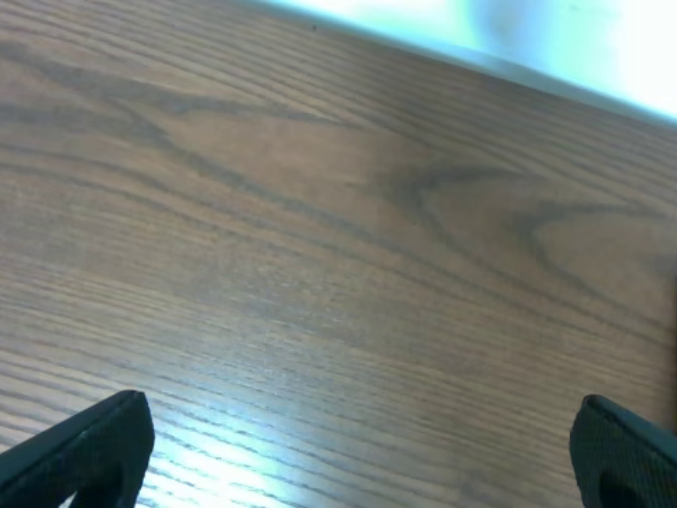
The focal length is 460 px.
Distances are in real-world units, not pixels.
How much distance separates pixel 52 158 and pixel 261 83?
5.99 inches

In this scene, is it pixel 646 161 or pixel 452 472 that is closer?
pixel 452 472

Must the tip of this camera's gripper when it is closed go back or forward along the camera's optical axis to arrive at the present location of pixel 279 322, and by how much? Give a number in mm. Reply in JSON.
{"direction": "forward", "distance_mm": 214}

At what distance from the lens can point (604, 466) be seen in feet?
0.264

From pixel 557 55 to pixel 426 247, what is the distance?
17.6 cm

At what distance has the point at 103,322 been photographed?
1.015 feet

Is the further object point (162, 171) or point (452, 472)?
point (162, 171)

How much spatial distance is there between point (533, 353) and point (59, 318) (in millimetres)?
319

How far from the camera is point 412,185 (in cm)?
32.0

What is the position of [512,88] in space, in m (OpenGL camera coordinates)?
(0.127, 0.121, -0.328)

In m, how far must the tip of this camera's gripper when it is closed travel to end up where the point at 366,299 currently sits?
0.217

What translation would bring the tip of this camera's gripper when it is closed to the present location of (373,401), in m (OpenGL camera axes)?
(0.020, -0.064, -0.209)

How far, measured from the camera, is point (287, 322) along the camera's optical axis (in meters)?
0.309

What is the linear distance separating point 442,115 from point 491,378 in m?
0.188

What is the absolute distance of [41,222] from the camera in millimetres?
317

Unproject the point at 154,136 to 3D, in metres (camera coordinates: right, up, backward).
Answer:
(-0.127, 0.082, -0.323)

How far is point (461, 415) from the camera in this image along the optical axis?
303 mm

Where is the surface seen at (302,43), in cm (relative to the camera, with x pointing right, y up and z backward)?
(-2.6, 15.2, -33.1)

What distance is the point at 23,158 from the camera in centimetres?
32.1

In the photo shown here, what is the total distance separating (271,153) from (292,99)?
42mm

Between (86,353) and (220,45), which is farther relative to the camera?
(220,45)

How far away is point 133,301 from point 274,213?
0.362 feet

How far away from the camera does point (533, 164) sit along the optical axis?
1.056ft

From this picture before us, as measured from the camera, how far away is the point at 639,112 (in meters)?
0.331

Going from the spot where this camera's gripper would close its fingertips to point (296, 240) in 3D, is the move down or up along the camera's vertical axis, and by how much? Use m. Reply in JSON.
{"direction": "up", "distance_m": 0.043}
